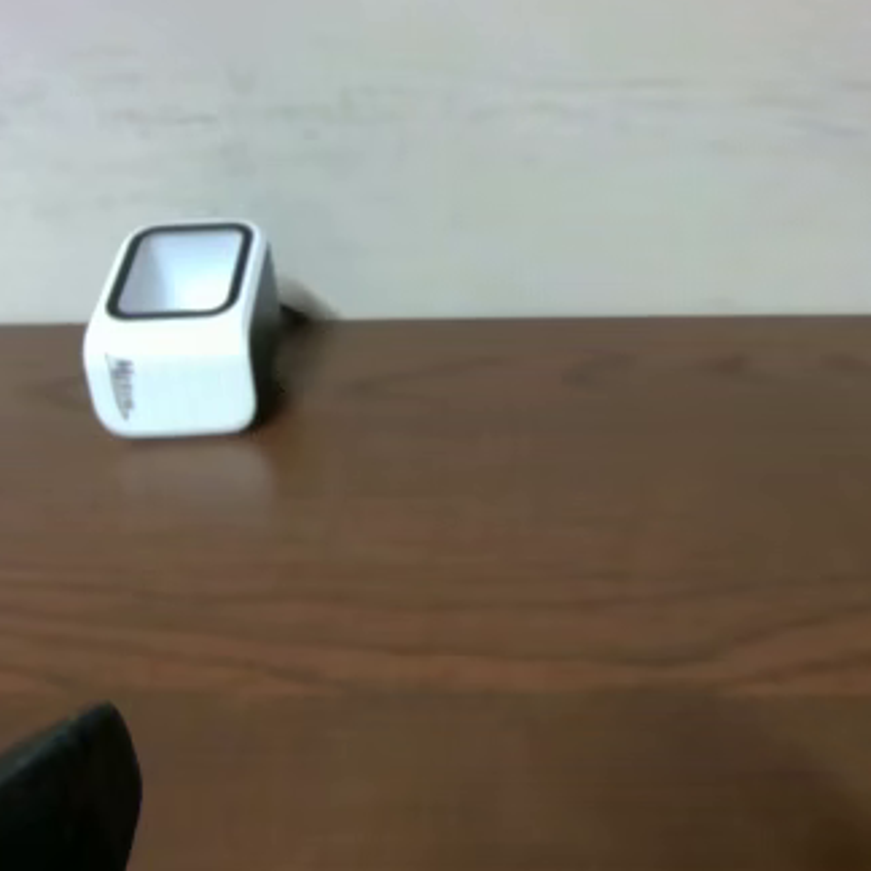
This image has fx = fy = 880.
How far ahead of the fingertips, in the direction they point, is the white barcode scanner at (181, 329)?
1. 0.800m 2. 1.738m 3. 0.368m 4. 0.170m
3.
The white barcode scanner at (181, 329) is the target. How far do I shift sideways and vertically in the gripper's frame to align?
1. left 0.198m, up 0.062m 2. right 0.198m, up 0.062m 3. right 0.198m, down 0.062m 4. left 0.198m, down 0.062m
4.
